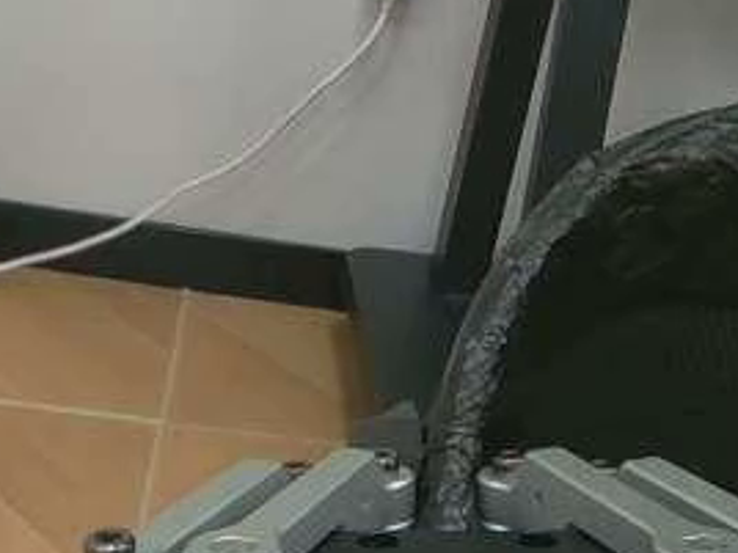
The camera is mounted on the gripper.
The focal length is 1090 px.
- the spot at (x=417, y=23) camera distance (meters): 0.936
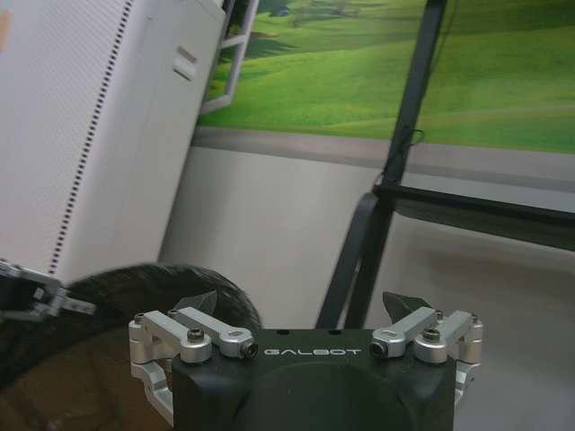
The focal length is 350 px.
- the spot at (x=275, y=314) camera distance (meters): 1.089
